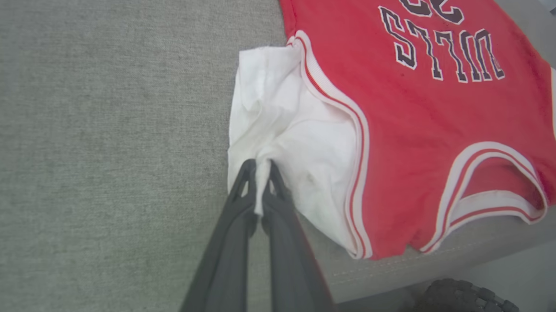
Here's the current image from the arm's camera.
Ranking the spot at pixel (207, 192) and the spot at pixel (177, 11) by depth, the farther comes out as the spot at pixel (177, 11).
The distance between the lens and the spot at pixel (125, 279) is 11.5 centimetres.
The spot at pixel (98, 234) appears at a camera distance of 11.5 centimetres.
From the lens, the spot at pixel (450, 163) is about 18.7 centimetres away.
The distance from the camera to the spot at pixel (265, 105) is 13.5 centimetres.
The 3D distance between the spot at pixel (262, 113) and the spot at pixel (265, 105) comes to 0.6 centimetres.
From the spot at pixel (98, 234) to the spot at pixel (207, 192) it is 5.8 centimetres.
